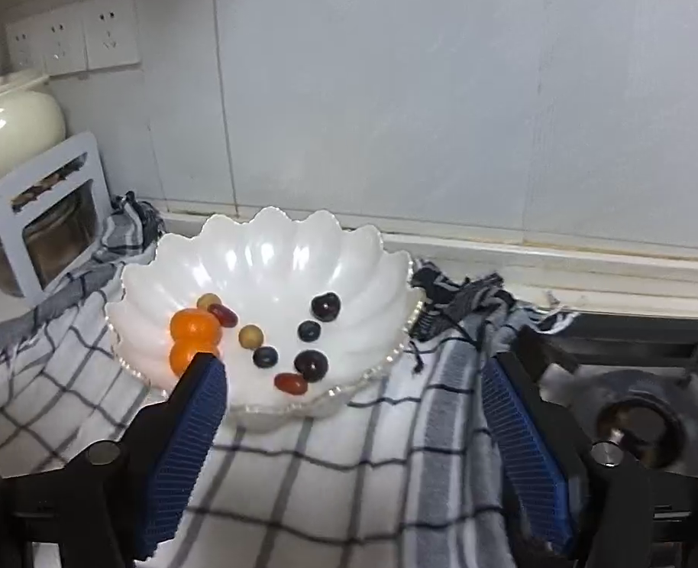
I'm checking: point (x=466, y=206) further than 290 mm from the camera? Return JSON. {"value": true}
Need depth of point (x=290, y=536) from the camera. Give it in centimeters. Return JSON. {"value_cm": 28.5}
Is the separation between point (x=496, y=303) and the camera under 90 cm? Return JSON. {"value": true}
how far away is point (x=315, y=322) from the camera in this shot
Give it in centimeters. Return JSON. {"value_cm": 43.6}
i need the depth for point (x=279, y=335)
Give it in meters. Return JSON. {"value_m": 0.443}
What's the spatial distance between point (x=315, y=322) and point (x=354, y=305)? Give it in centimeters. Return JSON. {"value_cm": 5.2}
